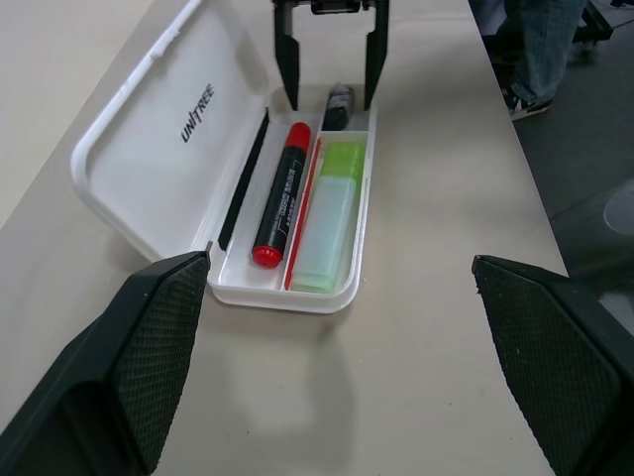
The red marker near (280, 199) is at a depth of 24 cm.
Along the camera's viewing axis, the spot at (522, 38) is 106 cm out.
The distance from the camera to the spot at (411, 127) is 29 cm.
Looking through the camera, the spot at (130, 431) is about 6 cm away.
